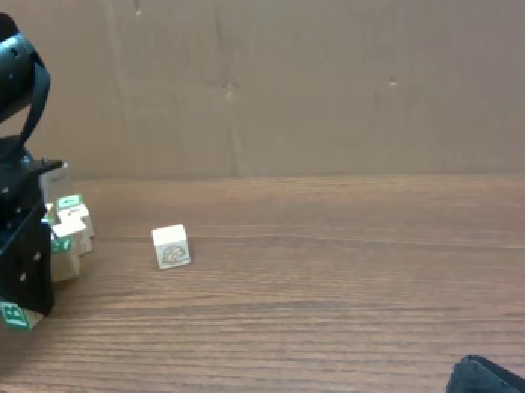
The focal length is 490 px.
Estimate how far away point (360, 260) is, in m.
0.44
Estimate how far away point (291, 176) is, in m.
0.64
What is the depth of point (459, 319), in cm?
35.9
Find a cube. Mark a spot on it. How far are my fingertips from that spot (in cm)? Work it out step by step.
Where the fingertips would meet: pixel (213, 379), depth ≈ 9.5 cm
Cube: pixel (170, 244), depth ≈ 46.1 cm
Forward = object depth - fingertip depth = 46.1 - 9.5 = 36.6 cm
Right of the fingertips ≈ -4.2 cm
Down from the fingertips ≈ 0.7 cm
Total distance = √(forward² + right² + down²) = √(36.6² + (-4.2)² + 0.7²) = 36.8 cm
